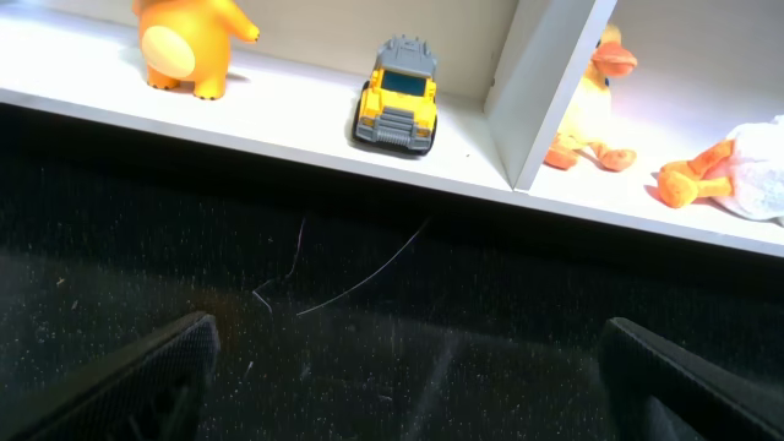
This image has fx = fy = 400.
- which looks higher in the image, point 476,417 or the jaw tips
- The jaw tips.
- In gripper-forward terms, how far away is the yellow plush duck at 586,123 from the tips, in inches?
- 11.3 in.
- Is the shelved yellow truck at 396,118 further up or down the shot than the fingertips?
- Up.
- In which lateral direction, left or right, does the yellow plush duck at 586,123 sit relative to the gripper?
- Right.
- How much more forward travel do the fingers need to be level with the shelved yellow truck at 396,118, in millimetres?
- 212 mm.
